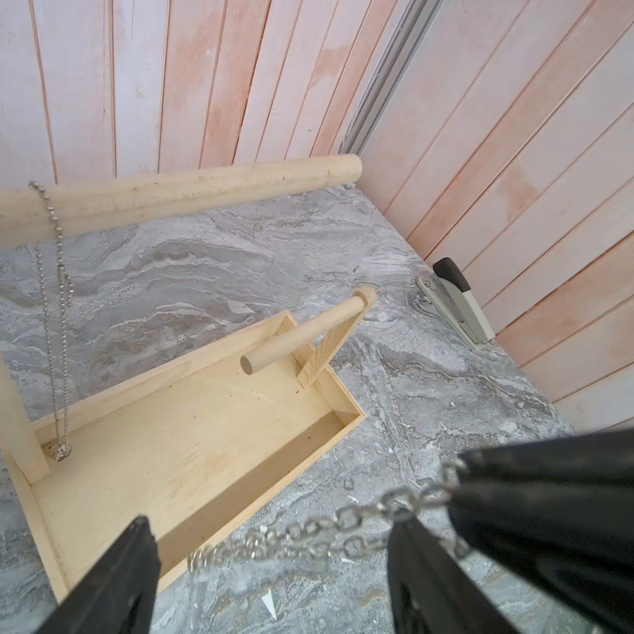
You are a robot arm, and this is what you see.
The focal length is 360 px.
Gripper aimed at the tall dowel at column 158, row 192, within 5 centimeters?
A: No
B: Yes
Answer: A: No
Is the jewelry display stand at column 185, row 439 less than 60 centimeters away from the gripper tips or not?
A: Yes
B: No
Answer: A: Yes
If the gripper moves 23 centimeters in the direction it points, is it still short of the tall dowel at column 158, row 192, or not?
A: No
B: Yes
Answer: A: No
